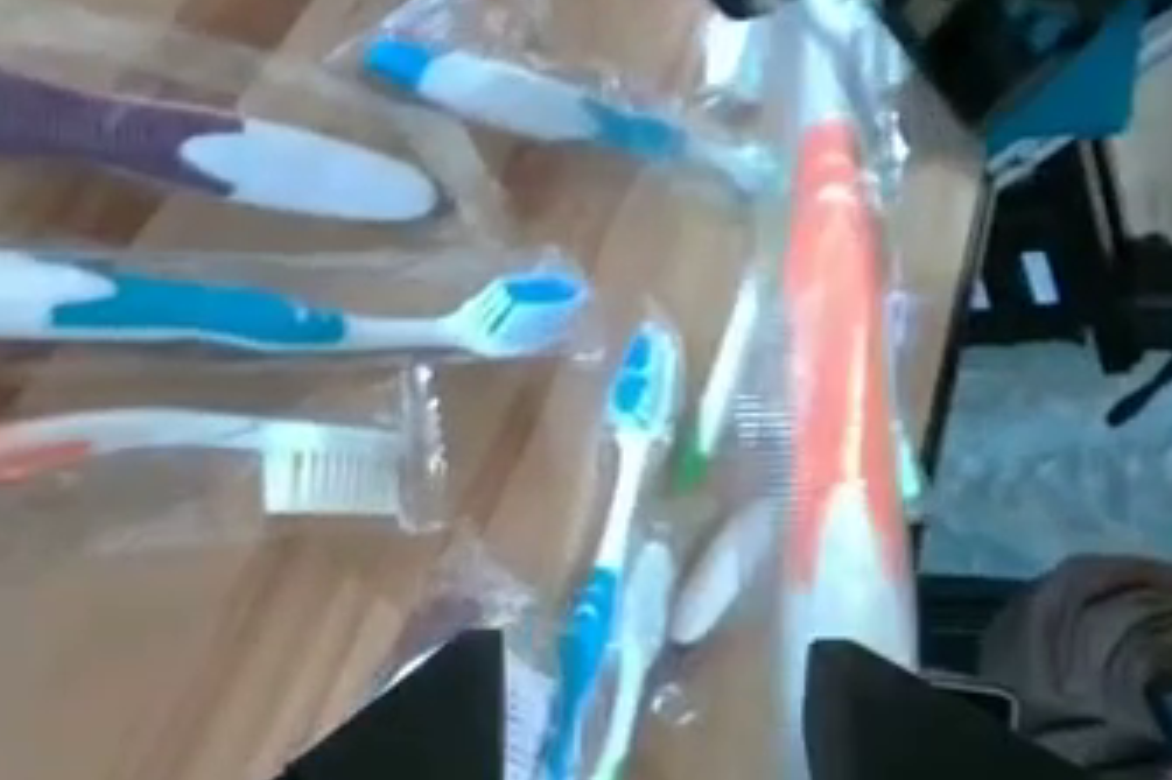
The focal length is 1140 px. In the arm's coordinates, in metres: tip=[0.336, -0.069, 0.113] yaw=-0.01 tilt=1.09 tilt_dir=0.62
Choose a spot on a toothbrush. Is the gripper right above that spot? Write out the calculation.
Toothbrush: pixel (264, 162)
Spot straight below the gripper: (40, 707)
Offset right in the picture ≈ 0.024 m
Offset up in the picture ≈ 0.092 m
Picture right, in the arm's axes = (cos(yaw), sin(yaw)) = (cos(-0.01), sin(-0.01)) = (1.000, -0.010)
Picture up, in the arm's axes = (-sin(yaw), cos(yaw)) = (0.010, 1.000)
Move = offset right × picture right + offset up × picture up = 0.024 × (1.000, -0.010) + 0.092 × (0.010, 1.000) = (0.025, 0.092) m
New position = tip + move = (0.336, -0.069) + (0.025, 0.092) = (0.361, 0.023) m
Length of the move = √(0.025² + 0.092²) = 0.095 m
Lined up (within 0.02 m)? 0.095 ≥ 0.02, so no
